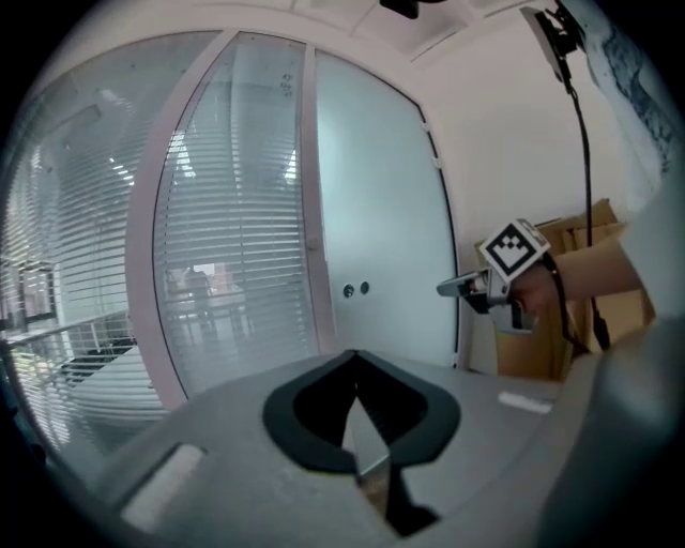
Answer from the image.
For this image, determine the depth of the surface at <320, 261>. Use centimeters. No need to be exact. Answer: 42 centimeters from the camera.
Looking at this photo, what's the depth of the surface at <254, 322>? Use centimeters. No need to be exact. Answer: Somewhere near 34 centimeters.
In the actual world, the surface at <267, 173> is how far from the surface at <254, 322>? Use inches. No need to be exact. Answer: Best guess: 15 inches.
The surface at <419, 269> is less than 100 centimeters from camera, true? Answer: yes
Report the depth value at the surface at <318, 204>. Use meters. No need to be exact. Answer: Looks like 0.42 meters.
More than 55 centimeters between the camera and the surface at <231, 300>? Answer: no
